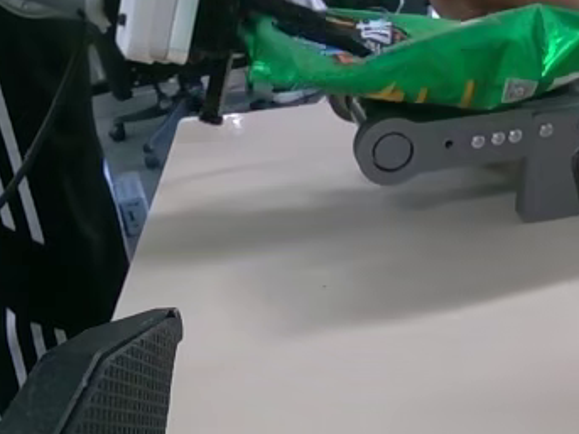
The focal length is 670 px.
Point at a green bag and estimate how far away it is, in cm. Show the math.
Location: (497, 59)
Opposite edges: (452, 21), (454, 105)
Size in the image = sqrt((454 - 452)^2 + (105 - 21)^2) = 84 px
Physical size: about 4.1 cm
Distance = focal length * physical size / size in the image = 670 * 4.1 / 84 = 32.7 cm
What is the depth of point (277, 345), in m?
0.324
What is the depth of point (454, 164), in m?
0.372
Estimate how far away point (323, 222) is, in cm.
42.3
